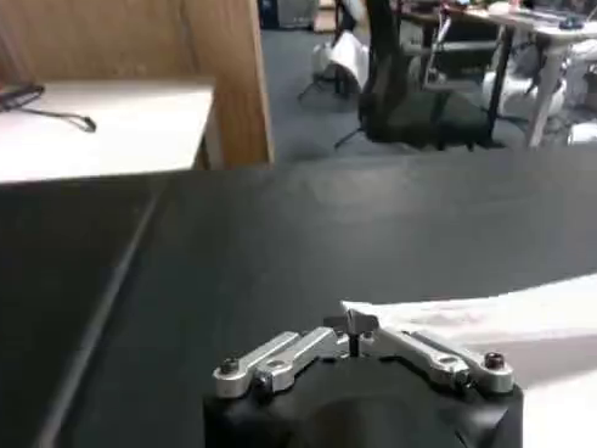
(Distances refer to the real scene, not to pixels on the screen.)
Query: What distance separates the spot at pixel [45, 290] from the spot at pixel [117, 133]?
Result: About 47.9 centimetres
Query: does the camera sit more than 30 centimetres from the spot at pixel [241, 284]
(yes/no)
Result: Yes
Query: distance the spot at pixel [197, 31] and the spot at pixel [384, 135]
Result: About 87.7 centimetres
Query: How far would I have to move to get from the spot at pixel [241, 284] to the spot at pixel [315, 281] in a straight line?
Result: About 8.0 centimetres
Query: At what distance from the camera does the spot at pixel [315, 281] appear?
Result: About 43.5 centimetres
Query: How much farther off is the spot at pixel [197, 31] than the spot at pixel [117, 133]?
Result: About 39.5 centimetres
